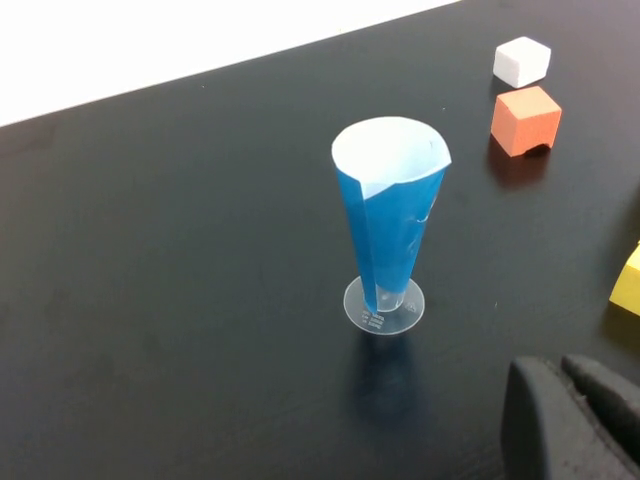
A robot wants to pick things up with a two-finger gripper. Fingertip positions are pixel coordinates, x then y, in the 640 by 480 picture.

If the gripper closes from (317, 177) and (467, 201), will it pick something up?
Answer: Yes

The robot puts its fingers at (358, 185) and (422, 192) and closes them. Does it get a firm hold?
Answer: No

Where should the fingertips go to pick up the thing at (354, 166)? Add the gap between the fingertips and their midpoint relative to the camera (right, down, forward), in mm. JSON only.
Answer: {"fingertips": [[313, 188], [465, 194]], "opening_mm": 81, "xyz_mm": [36, -29, 325]}

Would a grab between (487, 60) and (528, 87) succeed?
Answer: Yes

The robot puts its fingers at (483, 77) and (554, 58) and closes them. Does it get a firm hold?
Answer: Yes

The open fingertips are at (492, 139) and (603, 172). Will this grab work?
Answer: No

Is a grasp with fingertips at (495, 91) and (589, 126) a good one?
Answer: No

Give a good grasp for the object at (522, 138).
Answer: [[482, 139], [562, 122]]

